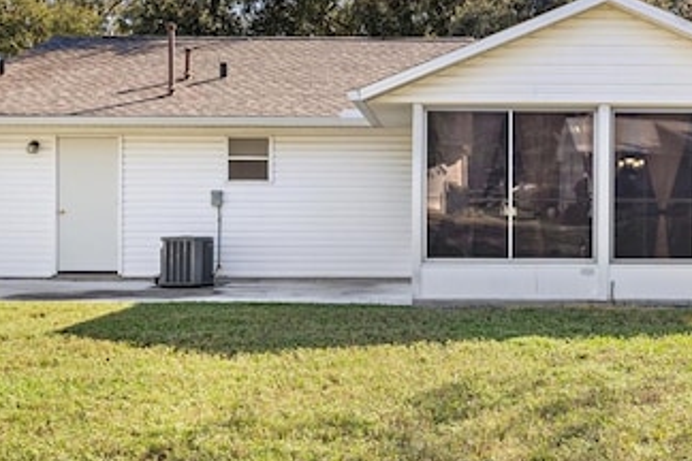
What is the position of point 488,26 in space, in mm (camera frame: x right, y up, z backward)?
(3458, 4960, -19317)

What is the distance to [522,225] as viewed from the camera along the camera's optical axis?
9080mm

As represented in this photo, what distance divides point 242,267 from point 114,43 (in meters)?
5.90

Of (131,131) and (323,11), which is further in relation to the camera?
(323,11)

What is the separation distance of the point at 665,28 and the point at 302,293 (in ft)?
17.9

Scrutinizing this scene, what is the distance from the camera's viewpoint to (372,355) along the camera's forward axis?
6.64 meters

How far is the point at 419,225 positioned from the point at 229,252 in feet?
12.6

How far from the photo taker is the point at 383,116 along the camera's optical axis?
1043 centimetres

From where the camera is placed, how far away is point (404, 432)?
4.54 m

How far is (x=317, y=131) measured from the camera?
11907mm

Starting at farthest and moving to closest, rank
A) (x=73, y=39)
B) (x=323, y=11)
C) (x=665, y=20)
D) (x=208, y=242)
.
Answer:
(x=323, y=11), (x=73, y=39), (x=208, y=242), (x=665, y=20)

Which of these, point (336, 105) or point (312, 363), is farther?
point (336, 105)

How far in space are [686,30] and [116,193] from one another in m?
8.29

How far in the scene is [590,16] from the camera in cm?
881

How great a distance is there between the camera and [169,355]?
22.4 feet

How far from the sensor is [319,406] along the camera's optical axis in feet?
16.8

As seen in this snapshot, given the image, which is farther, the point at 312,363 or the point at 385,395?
the point at 312,363

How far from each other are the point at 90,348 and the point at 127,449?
2898 mm

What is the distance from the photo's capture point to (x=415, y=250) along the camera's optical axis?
9.24 m

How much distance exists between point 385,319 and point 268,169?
434 centimetres

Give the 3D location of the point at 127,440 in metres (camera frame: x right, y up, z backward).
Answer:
(-1.14, -1.11, -4.56)

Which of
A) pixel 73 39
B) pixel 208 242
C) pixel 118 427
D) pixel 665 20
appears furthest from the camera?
pixel 73 39

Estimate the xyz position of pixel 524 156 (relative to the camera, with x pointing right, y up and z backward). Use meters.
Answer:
(2.03, 0.84, -9.01)
